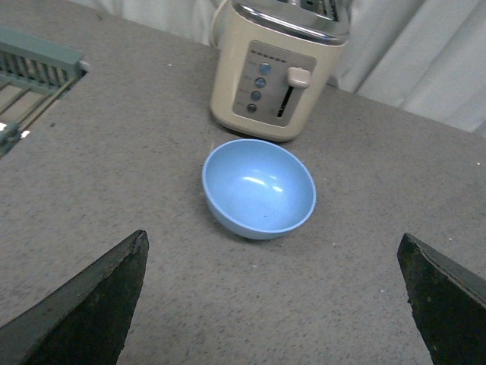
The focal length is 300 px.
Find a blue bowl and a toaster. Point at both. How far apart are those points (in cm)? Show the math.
Blue bowl: at (259, 188), depth ~ 41.0 cm
Toaster: at (282, 46), depth ~ 35.0 cm
Offset across the image ~ 16.7 cm
Depth offset = 41.0 - 35.0 = 6.0 cm
Straight-line distance = sqrt(offset across the image**2 + depth offset**2) = sqrt(16.7**2 + 6.0**2) = 17.7 cm
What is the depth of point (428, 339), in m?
0.086
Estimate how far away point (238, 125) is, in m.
0.449
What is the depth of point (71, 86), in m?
0.509
